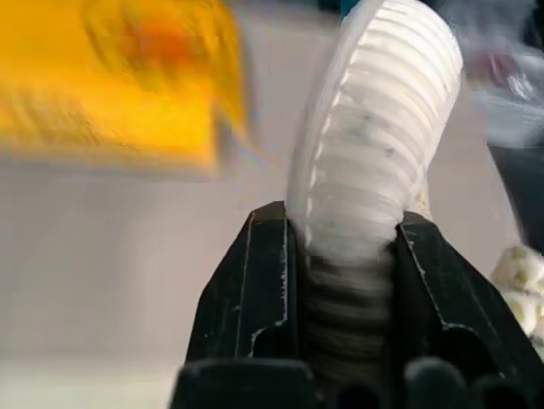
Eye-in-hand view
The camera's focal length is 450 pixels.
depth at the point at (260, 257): 3 inches.
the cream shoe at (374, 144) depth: 3 inches.
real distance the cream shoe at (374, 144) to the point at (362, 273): 1 inch.
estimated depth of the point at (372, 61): 3 inches.
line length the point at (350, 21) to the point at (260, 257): 2 inches.
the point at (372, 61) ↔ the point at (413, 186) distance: 1 inch.
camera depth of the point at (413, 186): 3 inches.
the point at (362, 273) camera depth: 3 inches.
